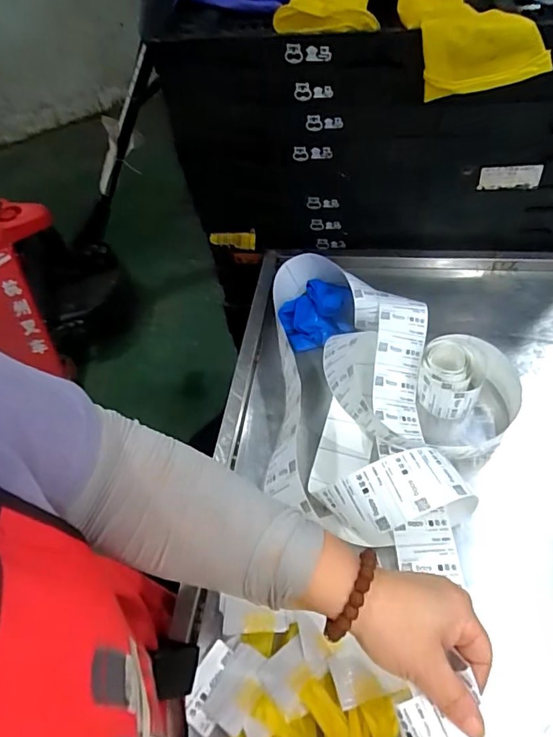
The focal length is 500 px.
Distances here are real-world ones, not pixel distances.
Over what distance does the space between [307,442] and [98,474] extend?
0.990 ft

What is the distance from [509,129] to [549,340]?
271 mm

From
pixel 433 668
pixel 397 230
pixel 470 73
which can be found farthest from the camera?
pixel 397 230

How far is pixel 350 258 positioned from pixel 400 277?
83 millimetres

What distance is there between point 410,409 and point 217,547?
33.2cm

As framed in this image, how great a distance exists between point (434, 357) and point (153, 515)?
1.263ft

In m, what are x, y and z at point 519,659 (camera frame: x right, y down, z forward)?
(0.220, 0.262, 0.458)

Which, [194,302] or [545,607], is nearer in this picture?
[545,607]

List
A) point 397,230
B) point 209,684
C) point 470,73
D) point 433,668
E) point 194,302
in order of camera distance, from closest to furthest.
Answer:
point 433,668 < point 209,684 < point 470,73 < point 397,230 < point 194,302

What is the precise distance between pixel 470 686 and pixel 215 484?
0.22 meters

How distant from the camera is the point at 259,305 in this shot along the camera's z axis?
69.4 centimetres

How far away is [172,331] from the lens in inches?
71.01

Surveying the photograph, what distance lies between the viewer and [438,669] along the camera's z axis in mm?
331

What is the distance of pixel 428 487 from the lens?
46.9 cm

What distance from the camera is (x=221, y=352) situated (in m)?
1.76

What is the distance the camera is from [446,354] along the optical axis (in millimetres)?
588

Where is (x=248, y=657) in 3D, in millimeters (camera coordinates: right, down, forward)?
(-25, 260, 469)

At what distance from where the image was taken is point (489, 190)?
0.64 m

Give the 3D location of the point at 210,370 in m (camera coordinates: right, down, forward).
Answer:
(-0.231, 0.004, 1.767)

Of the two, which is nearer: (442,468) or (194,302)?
(442,468)

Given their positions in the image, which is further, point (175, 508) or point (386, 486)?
point (386, 486)

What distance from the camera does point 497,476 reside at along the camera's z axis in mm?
553

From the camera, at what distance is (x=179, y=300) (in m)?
1.83
